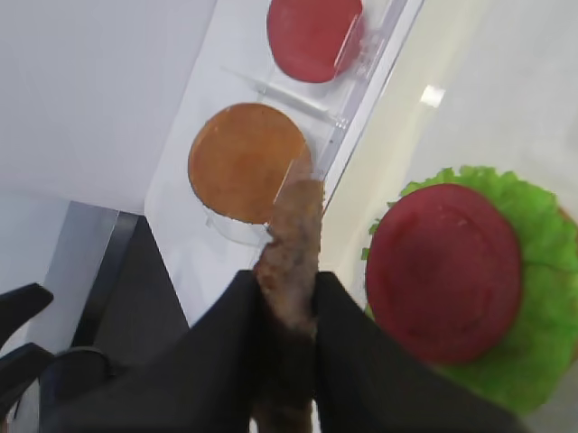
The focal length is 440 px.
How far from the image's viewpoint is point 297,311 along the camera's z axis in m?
0.103

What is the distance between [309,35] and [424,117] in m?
0.106

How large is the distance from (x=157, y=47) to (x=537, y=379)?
2.150ft

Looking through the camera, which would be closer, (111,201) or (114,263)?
(111,201)

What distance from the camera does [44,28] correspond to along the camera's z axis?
0.599 meters

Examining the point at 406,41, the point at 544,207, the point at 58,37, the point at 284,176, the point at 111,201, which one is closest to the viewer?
the point at 544,207

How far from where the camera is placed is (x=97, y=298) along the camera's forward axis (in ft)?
2.728

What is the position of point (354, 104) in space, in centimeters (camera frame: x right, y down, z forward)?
(4.8, -7.5, 33.6)

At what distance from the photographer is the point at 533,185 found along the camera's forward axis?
0.617 ft

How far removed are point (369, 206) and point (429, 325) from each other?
4.28 inches

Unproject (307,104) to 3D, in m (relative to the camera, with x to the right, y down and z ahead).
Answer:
(0.014, -0.087, 0.390)

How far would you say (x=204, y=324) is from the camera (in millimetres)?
87

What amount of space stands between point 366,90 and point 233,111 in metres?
0.100

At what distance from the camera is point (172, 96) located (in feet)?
2.319

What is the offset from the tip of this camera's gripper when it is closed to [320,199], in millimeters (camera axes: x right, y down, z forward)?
(9, -26, 3)

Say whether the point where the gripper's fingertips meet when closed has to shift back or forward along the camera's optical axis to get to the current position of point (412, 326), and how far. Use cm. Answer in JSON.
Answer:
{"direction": "forward", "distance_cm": 8.3}

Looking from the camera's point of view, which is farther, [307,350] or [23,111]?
[23,111]

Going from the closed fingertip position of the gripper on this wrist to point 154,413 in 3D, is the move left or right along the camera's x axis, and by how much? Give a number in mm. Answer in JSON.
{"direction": "left", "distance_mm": 16}

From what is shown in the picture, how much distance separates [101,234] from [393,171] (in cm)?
71.6

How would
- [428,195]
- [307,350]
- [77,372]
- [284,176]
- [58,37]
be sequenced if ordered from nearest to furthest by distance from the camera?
1. [307,350]
2. [428,195]
3. [284,176]
4. [77,372]
5. [58,37]

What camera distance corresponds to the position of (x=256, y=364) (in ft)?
0.347

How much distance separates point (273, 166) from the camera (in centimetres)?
33.6

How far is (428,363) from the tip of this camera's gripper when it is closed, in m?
0.105

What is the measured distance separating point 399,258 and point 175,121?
0.578m

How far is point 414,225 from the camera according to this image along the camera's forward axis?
0.717ft

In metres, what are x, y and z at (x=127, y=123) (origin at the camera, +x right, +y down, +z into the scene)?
(-0.256, -0.125, 0.693)

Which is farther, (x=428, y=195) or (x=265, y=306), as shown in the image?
(x=428, y=195)
